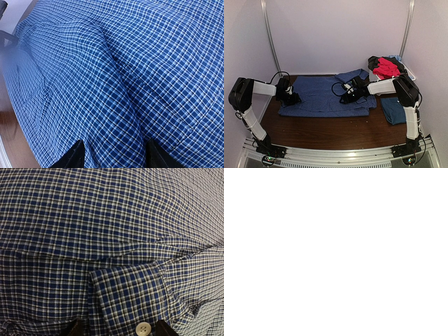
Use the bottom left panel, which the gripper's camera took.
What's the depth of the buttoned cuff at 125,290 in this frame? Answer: 9.4 cm
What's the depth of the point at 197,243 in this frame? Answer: 13.6 cm
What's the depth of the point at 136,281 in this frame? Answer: 9.7 cm
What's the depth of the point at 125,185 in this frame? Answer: 10.8 cm
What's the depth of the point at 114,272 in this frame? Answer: 9.4 cm
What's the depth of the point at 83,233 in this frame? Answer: 9.6 cm
